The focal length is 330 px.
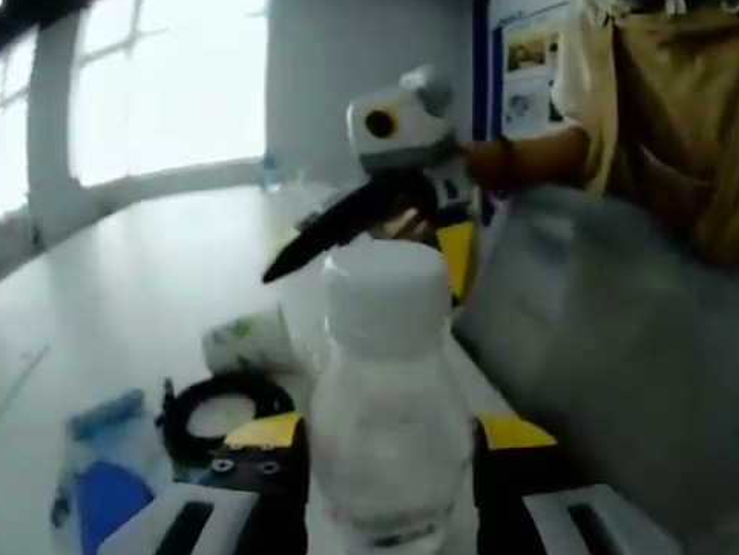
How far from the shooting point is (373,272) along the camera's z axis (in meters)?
0.072

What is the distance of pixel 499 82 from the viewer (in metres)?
1.907

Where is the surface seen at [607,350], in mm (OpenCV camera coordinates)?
(181, 56, 194)

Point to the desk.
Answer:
(82, 305)

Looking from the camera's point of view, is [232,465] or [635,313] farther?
[635,313]

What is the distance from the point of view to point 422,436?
76mm

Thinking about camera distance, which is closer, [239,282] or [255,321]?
[255,321]

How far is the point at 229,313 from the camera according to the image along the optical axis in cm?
40.5

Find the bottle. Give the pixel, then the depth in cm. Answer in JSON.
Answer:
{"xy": [391, 396], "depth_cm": 7.5}

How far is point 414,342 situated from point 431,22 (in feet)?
9.029

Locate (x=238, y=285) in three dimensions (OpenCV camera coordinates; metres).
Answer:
(-0.209, 0.013, 0.488)

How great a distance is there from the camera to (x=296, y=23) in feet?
5.762

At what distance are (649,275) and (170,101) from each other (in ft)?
8.622

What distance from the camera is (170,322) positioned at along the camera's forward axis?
0.375 m

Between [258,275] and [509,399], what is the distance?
0.427 m

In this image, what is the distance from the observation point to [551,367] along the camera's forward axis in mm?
236

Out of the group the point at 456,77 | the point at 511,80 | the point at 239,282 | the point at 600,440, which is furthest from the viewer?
the point at 456,77

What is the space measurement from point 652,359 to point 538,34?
2.270 meters

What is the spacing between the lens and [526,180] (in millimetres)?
299
